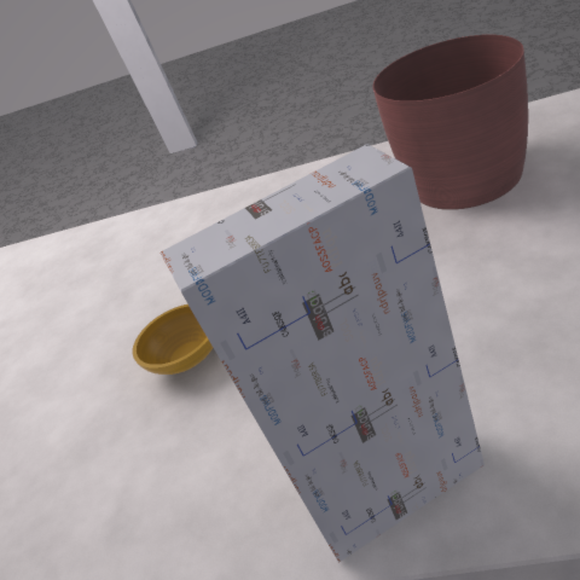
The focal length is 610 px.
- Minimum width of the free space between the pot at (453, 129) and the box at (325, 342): 11.1 inches
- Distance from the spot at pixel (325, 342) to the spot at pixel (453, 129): 14.5 inches
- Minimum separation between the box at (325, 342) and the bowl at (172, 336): 8.0 inches
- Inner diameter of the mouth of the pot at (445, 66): 6.1 inches
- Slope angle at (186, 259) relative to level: 0 degrees
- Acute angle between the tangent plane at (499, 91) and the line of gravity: 0 degrees
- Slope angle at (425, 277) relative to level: 90 degrees
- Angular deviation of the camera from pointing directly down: 55 degrees
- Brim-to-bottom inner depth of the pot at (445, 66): 5.1 inches
